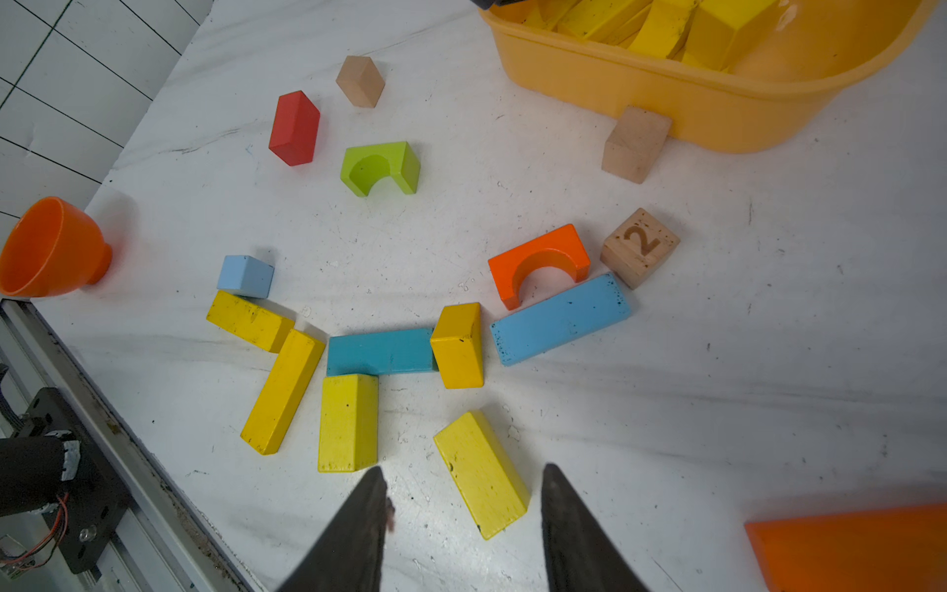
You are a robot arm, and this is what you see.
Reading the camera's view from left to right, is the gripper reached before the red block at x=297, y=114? no
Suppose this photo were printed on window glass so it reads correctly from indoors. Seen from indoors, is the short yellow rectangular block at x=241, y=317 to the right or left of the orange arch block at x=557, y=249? left
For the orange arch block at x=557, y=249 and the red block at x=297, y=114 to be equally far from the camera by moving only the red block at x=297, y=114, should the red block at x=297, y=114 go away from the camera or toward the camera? toward the camera
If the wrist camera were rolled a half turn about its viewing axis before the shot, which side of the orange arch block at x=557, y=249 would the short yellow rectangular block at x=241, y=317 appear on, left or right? right
